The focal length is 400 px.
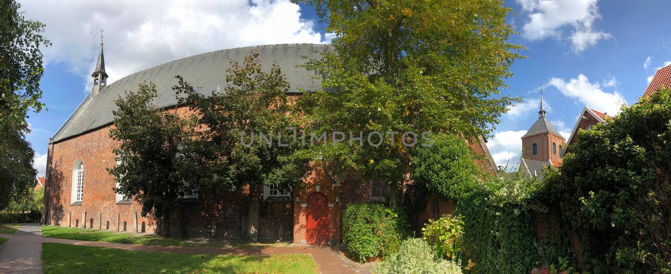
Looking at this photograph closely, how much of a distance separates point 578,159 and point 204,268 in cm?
1005

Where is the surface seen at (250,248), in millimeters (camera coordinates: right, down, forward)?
(-3471, 4537, 16219)

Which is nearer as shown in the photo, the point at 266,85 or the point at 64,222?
the point at 266,85

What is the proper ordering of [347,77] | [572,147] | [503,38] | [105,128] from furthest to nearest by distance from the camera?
[105,128] > [503,38] > [347,77] > [572,147]

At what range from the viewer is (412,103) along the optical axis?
12.5 meters

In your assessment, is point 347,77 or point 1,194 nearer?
point 347,77

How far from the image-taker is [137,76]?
33344mm

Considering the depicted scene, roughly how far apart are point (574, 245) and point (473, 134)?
8572 mm

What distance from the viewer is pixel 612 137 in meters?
5.57

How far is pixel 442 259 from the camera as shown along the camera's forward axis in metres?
9.79

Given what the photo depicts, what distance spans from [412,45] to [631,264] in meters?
11.2

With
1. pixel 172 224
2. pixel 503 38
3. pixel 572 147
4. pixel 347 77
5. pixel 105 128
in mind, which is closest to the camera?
pixel 572 147

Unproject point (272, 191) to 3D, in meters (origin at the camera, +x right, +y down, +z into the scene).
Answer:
(-3.18, 2.79, 20.22)

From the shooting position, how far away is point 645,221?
509 cm

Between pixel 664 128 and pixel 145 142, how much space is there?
1749 cm

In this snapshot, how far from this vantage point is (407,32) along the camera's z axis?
1489cm

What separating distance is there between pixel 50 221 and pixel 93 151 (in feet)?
34.9

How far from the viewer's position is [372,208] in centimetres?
1340

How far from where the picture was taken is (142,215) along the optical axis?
18609 millimetres

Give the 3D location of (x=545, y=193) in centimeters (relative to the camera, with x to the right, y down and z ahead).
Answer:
(360, 97, 682)

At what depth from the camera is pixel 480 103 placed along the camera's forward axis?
14.7 m

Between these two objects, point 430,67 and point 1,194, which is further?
point 1,194

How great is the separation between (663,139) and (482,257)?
440 centimetres
